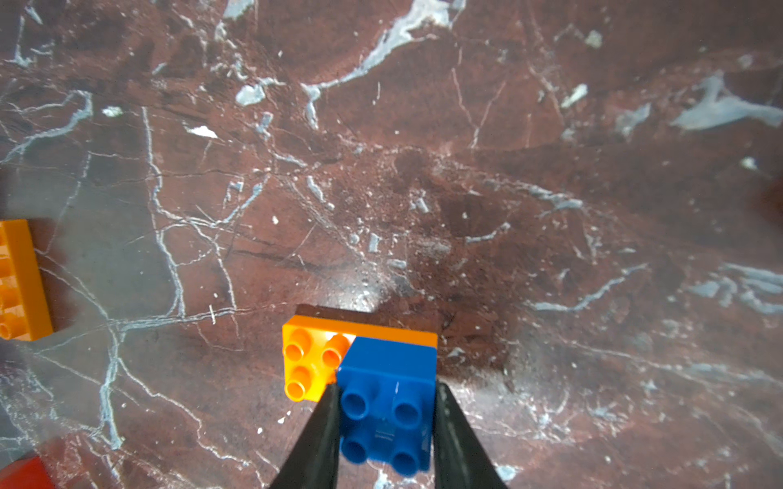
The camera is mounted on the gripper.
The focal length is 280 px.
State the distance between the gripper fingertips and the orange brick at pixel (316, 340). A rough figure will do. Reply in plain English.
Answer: The orange brick at pixel (316, 340) is located 4 centimetres from the end effector's fingertips.
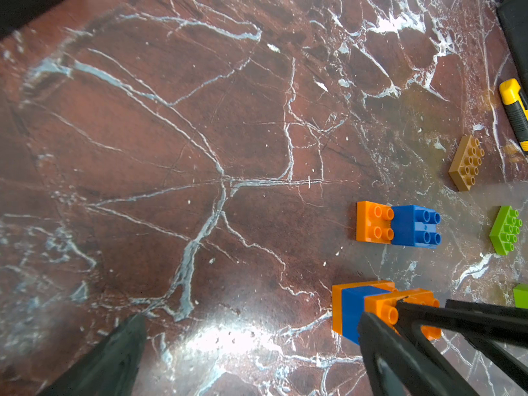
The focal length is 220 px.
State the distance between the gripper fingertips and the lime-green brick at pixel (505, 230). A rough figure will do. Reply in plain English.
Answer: The lime-green brick at pixel (505, 230) is located 40 centimetres from the end effector's fingertips.
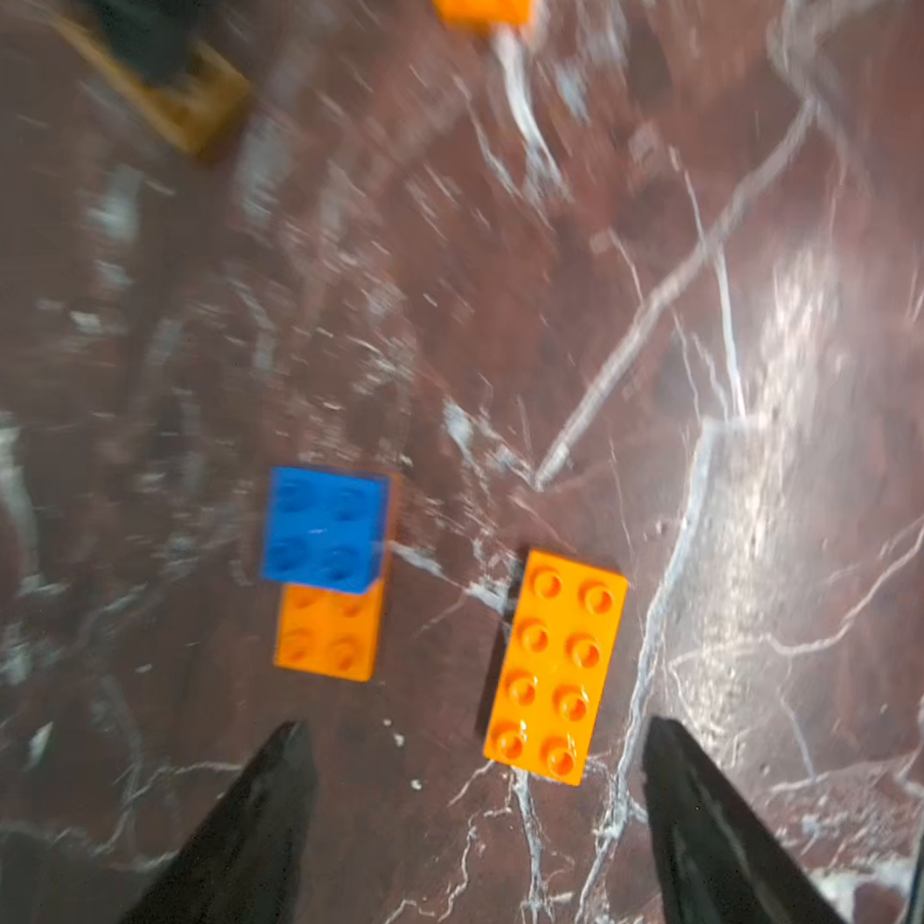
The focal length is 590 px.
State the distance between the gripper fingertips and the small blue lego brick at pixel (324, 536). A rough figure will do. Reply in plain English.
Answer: The small blue lego brick at pixel (324, 536) is located 9 centimetres from the end effector's fingertips.
